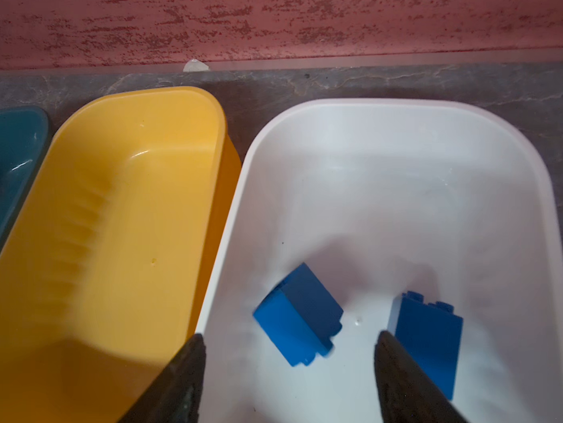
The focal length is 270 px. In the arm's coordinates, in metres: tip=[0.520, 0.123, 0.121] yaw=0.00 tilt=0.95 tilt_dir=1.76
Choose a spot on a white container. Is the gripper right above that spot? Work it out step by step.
White container: pixel (364, 104)
Where the gripper would land: (304, 347)
Gap right in the image ≈ 0.044 m
Gap up in the image ≈ 0.127 m
Image right, in the arm's axes = (cos(yaw), sin(yaw)) = (cos(0.00), sin(0.00)) = (1.000, 0.000)
Image up, in the arm's axes = (-sin(yaw), cos(yaw)) = (0.000, 1.000)
Move = gap right * image right + gap up * image up = 0.044 * (1.000, 0.000) + 0.127 * (0.000, 1.000) = (0.044, 0.127) m
Target = tip + move = (0.520, 0.123) + (0.044, 0.127) = (0.564, 0.250) m
Length of the move = sqrt(0.044^2 + 0.127^2) = 0.134 m
Lined up (within 0.02 m)? 0.134 >= 0.02, so no
